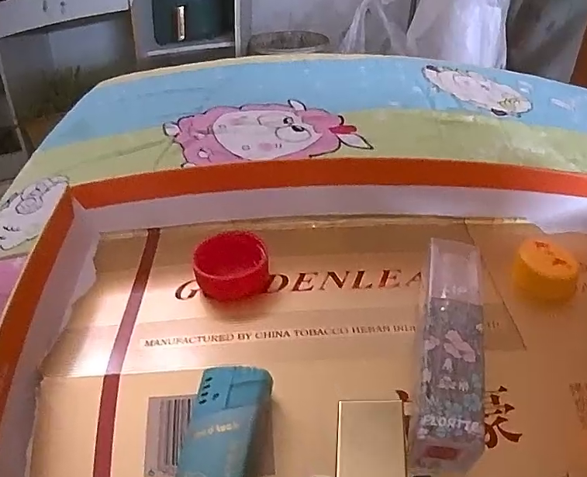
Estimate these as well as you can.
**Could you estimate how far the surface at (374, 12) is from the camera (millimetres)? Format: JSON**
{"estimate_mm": 1087}

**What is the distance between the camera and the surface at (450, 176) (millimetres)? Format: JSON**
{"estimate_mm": 209}

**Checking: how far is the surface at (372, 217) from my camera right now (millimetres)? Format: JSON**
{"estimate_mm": 220}

